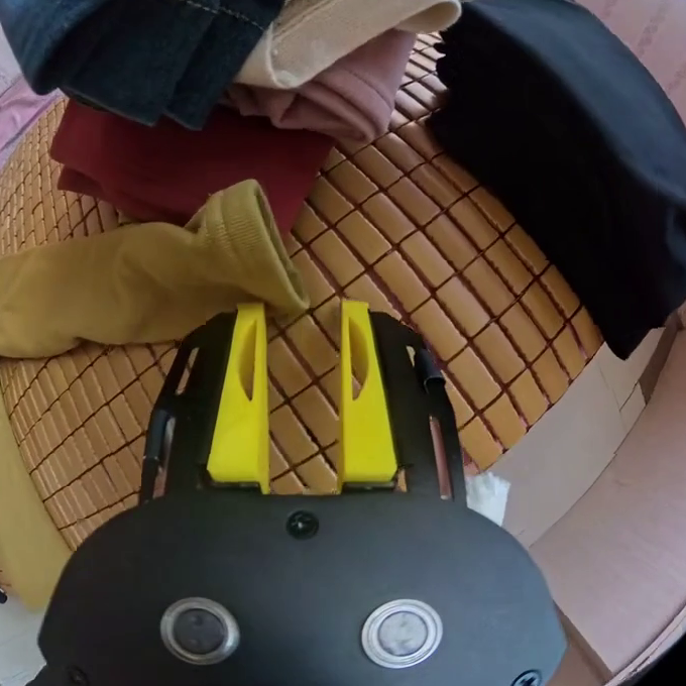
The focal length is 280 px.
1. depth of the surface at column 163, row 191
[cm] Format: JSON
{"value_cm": 13.9}
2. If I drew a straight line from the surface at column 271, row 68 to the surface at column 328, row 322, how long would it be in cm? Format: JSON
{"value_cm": 13.9}
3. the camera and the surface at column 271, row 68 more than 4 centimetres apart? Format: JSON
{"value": true}
